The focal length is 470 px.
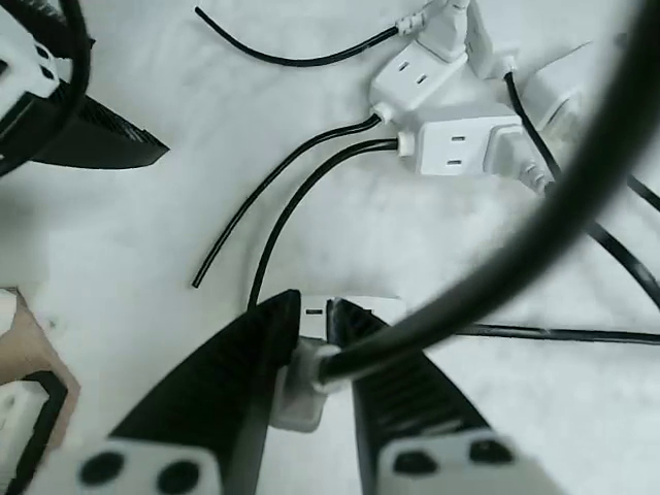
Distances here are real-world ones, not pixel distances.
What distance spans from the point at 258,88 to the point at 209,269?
11.3 cm

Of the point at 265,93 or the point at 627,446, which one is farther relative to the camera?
the point at 265,93

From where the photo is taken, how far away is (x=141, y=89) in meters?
0.27

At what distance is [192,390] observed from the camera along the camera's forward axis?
9.5cm

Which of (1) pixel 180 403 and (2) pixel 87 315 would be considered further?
(2) pixel 87 315

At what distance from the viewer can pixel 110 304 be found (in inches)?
8.85

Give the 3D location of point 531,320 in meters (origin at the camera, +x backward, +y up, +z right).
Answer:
(-0.217, -0.036, 0.095)

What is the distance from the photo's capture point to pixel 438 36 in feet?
0.84

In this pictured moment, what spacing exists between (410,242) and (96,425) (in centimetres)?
16.6

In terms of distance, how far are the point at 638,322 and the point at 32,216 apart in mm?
298

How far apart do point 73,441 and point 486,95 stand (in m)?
0.26

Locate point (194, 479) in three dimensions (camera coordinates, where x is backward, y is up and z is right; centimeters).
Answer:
(-7.1, -3.6, -2.0)

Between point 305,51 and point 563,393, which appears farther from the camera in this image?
point 305,51

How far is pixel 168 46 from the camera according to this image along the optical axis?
11.24 inches

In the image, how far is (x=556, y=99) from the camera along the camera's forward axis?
9.08 inches

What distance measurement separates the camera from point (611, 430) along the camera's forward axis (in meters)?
0.20

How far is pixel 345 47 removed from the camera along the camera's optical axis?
0.28 meters

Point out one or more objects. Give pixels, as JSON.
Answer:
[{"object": "white plug", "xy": [299, 390]}]
